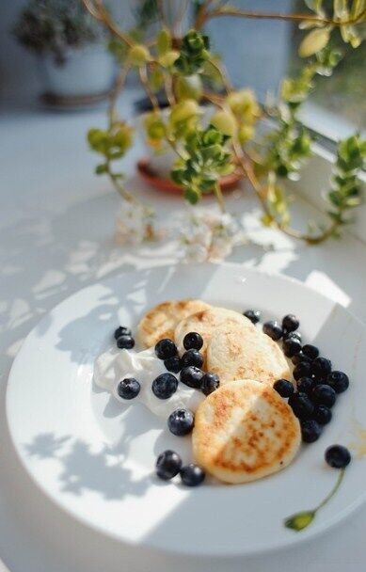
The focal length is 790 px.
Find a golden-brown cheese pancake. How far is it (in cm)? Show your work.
Pixel: (245, 432)
Opposite edges: (193, 442), (298, 422)
Size in pixels = √((298 − 193)² + (442 − 422)²) = 107 px
Actual size ≈ 6.2 cm
Depth = focal length × actual size / size in pixels = 790 × 6.2 / 107 = 45.8 cm
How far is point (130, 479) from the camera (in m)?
0.438
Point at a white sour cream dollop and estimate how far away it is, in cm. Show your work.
Pixel: (145, 377)
Opposite edges: (97, 358), (197, 406)
Size in pixels = √((197 − 97)² + (406 − 358)²) = 111 px
Actual size ≈ 7.1 cm
Depth = focal length × actual size / size in pixels = 790 × 7.1 / 111 = 50.5 cm
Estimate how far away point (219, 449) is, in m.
0.447
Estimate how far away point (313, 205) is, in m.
0.743
